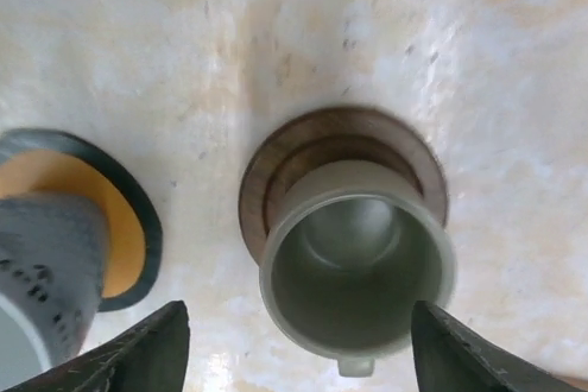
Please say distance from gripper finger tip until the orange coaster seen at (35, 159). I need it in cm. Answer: Estimated at 14.3 centimeters.
